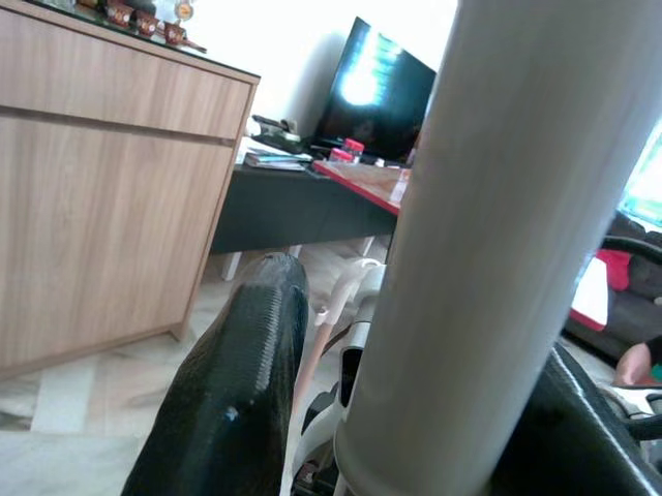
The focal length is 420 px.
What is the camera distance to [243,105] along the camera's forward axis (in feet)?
3.521

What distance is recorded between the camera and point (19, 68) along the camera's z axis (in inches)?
28.13

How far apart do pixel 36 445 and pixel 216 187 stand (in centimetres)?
71.9

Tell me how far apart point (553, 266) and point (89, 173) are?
998mm

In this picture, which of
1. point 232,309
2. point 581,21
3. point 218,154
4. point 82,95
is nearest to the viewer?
point 581,21

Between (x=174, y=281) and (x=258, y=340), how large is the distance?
1220 millimetres

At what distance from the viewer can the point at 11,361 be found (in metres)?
0.943

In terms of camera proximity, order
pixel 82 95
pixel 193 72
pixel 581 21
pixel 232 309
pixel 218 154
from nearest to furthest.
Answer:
pixel 581 21
pixel 232 309
pixel 82 95
pixel 193 72
pixel 218 154

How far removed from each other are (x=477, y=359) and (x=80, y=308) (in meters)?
1.166

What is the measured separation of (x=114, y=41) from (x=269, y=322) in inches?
36.08

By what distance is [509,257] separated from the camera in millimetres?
61

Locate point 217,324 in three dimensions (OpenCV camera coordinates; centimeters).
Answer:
(-2.0, 1.3, 7.2)

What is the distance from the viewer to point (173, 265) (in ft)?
3.799

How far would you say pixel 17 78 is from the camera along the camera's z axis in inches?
28.33

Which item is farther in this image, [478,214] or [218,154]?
[218,154]

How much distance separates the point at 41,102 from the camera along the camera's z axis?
757mm

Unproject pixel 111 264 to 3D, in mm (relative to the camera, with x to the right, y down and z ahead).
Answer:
(-557, 30, 1020)

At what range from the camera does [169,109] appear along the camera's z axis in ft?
3.013

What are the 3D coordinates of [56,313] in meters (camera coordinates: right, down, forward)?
(-0.665, 0.147, 0.976)

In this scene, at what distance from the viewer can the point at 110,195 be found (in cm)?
92.5

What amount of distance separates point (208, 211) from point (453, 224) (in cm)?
115.4

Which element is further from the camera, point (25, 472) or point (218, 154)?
point (218, 154)
